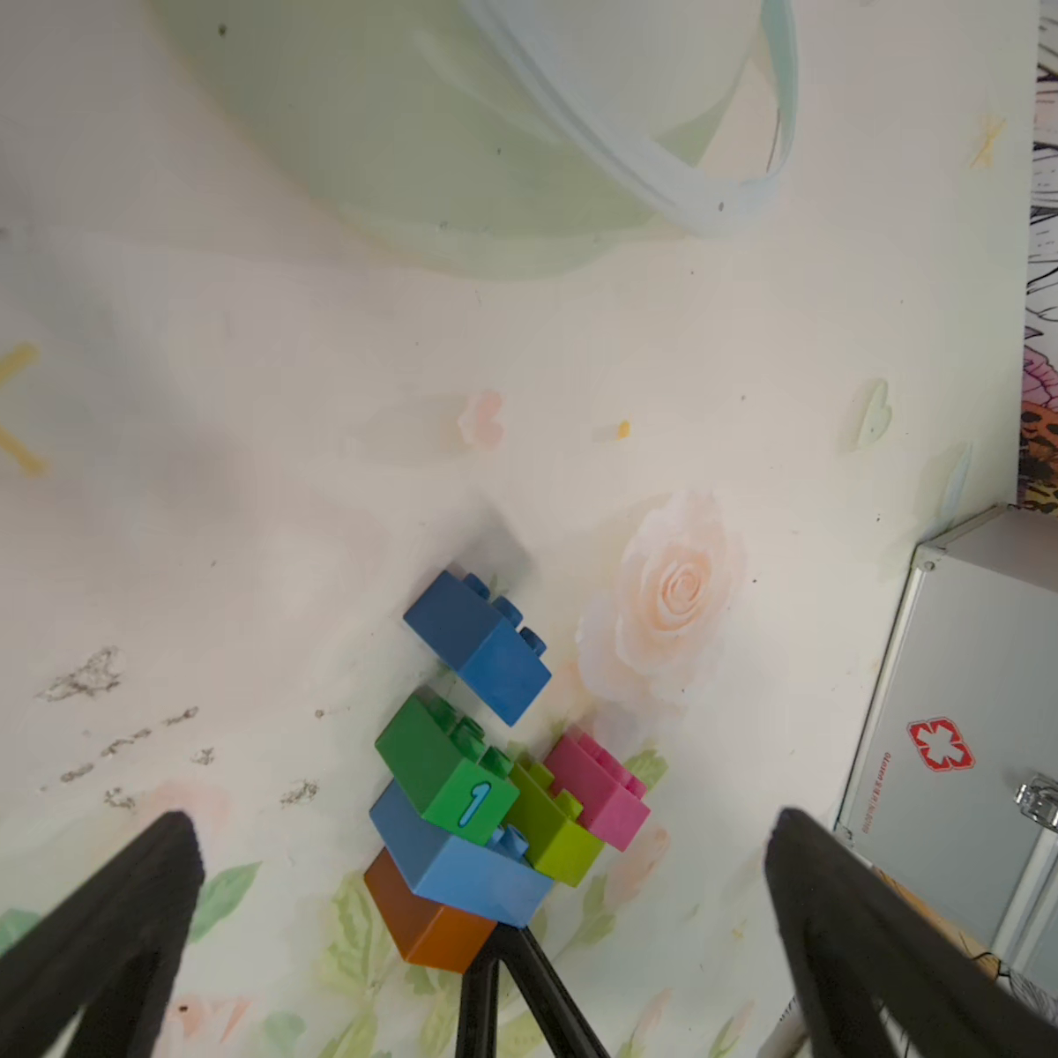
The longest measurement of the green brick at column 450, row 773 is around 0.04 m.
